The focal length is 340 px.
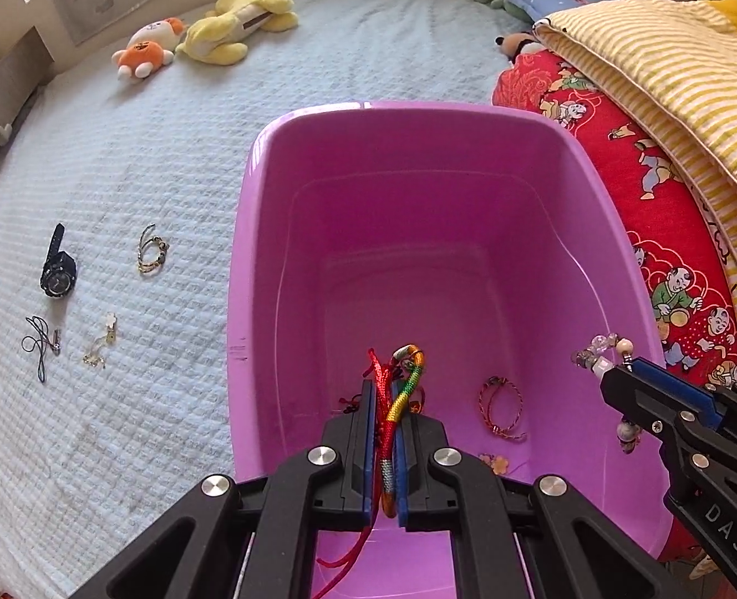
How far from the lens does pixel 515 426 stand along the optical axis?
12.33 inches

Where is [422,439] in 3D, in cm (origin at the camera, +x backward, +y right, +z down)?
(-8.1, 1.4, 3.6)

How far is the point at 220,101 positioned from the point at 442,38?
46.1 centimetres

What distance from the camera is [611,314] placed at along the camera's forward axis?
19.8 cm

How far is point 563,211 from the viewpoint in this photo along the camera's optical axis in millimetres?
241

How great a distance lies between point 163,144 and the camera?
438 millimetres

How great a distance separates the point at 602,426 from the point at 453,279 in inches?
8.74

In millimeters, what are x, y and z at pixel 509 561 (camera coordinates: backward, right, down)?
(-40, 22, 43)

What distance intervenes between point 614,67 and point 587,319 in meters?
0.23

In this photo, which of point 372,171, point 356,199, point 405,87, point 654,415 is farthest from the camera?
point 405,87

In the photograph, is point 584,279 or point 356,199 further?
point 356,199

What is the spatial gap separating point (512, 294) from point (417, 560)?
11.04 inches

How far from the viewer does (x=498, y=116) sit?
0.22 metres

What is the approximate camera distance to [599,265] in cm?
20.8

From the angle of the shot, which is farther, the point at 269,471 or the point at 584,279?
the point at 584,279

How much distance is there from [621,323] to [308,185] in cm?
25.9

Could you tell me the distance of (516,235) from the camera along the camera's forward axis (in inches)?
12.43

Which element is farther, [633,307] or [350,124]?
[350,124]

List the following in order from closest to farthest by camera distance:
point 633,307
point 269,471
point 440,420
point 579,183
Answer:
point 269,471 → point 633,307 → point 579,183 → point 440,420

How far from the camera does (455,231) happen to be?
35.6 cm

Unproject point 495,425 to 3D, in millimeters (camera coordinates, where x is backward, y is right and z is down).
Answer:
(-315, 129, 129)

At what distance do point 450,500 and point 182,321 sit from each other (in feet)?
1.20

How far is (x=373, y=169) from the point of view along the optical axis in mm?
262
